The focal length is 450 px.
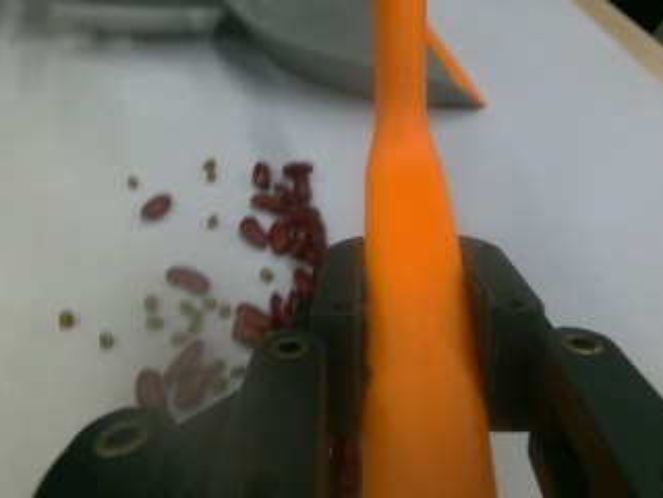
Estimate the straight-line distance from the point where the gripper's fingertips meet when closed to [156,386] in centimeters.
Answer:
9.1

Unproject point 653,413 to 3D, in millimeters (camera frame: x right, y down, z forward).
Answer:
(39, 20, 51)

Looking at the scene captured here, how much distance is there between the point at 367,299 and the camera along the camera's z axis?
88mm

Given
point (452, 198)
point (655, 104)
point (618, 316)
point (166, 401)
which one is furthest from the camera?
point (655, 104)

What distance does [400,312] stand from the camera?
0.274ft

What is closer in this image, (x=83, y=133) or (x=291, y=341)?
(x=291, y=341)

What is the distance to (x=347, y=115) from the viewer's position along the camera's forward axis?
0.830ft

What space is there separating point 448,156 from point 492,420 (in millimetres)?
184

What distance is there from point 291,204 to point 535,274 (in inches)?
4.47

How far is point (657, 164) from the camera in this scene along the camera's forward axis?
0.25 m

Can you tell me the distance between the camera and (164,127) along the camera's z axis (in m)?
0.23

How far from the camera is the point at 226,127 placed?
9.27 inches

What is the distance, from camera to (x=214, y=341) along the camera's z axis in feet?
0.53

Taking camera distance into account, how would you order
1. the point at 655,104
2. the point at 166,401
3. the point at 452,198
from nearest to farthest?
the point at 166,401, the point at 452,198, the point at 655,104

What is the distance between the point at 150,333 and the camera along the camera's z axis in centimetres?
16.2

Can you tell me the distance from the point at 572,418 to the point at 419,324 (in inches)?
1.21

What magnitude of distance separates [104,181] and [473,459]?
192 mm

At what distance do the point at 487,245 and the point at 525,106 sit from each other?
8.67 inches

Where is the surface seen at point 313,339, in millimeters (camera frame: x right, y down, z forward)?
(-3, 15, 73)

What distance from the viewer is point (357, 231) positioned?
0.20 m

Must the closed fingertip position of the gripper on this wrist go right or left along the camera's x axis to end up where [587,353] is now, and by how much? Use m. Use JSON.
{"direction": "right", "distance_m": 0.020}

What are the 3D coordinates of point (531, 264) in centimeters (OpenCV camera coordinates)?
(9.1, 0.7, 19.7)

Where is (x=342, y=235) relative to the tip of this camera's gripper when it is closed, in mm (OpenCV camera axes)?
(-13, -14, 86)

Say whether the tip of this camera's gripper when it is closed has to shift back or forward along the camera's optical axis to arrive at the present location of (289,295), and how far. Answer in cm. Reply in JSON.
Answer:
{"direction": "forward", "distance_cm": 6.3}

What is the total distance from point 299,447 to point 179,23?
0.30m

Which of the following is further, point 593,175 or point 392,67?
point 593,175

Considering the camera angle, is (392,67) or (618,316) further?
(618,316)
